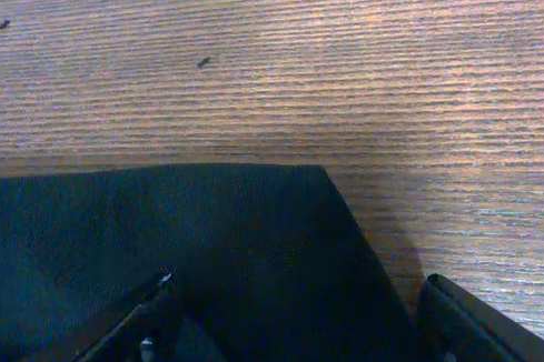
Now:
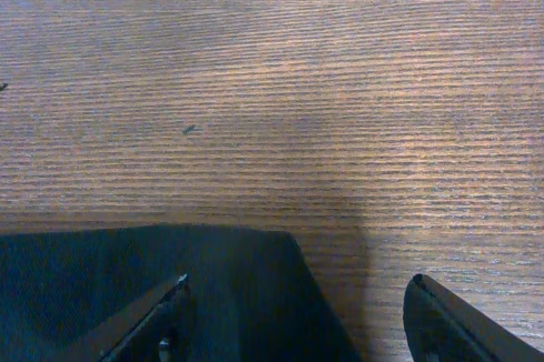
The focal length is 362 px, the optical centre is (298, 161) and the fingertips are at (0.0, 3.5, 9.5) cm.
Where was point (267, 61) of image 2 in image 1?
out of view
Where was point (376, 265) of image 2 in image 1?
[418, 208]
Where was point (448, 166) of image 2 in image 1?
[504, 94]
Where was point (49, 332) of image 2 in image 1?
[61, 278]
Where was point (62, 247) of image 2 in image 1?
[71, 190]
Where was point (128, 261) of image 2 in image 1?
[139, 203]
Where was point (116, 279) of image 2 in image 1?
[127, 220]
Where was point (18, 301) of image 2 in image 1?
[25, 243]
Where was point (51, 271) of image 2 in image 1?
[59, 213]
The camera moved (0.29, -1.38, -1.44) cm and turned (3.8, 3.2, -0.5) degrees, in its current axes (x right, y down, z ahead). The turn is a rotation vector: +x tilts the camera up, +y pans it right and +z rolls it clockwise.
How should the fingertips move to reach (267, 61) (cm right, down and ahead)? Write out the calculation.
Same point in image 1: out of view, so can't triangulate
Depth ≈ 14.1 cm
Right of the camera = (x - centre x) · depth / focal length = (267 - 298) · 14.1 / 362 = -1.2 cm
Down from the camera = (y - centre y) · depth / focal length = (61 - 161) · 14.1 / 362 = -3.9 cm
From the fingertips = (right, down, depth) - fingertips = (-1.2, -3.9, 14.1) - (0.0, 3.5, 9.5) = (-1.2, -7.4, 4.6) cm
Is that point where the fingertips would close? no
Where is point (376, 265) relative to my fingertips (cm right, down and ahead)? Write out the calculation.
Same point in image 1: (418, 208)
Lens distortion: small
Corrected for the turn = (418, 208) rotated by (-3.8, -3.2, 0.5) degrees = (397, 233)
Shift in y = 233 - 265 = -32 px
Pixels from centre = 233 - 161 = 72 px
Depth = (focal length · move down - pixels from centre · move ahead) / shift = (362 · (-1.38) - 72 · (-1.44)) / (-32) = (-499.56 - (-103.68)) / (-32) = -395.88 / (-32) = 12.4 cm
Right of the camera = (x - centre x) · depth / focal length = (376 - 298) · 12.4 / 362 = 2.7 cm
Down from the camera = (y - centre y) · depth / focal length = (265 - 161) · 12.4 / 362 = 3.6 cm
From the fingertips = (right, down, depth) - fingertips = (2.7, 3.6, 12.4) - (0.0, 3.5, 9.5) = (2.7, 0.1, 2.9) cm
Is that point where the fingertips would close? no
